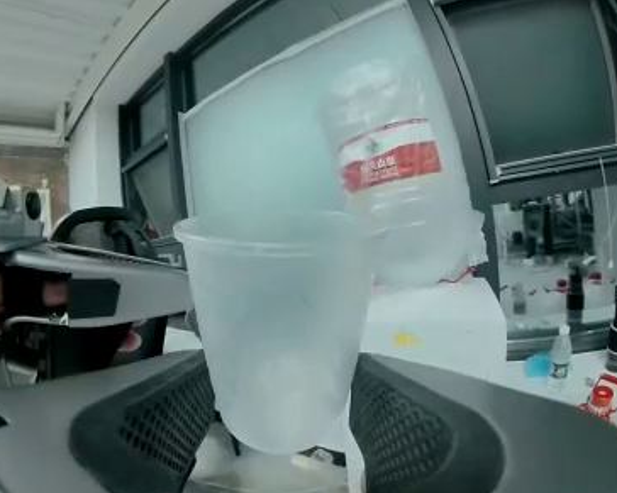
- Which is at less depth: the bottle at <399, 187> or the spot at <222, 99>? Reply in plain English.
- Closer: the bottle at <399, 187>
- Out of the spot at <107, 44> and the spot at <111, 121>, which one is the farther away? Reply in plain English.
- Looks like the spot at <111, 121>.
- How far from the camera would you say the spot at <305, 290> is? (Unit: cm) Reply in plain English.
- Looks like 6.3 centimetres.
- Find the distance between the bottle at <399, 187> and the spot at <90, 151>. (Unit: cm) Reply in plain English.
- They're about 275.9 centimetres apart.
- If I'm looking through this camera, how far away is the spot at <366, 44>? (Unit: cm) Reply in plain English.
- I'd say 98.1 centimetres.
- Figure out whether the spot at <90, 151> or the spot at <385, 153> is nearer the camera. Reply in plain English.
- The spot at <385, 153> is in front.
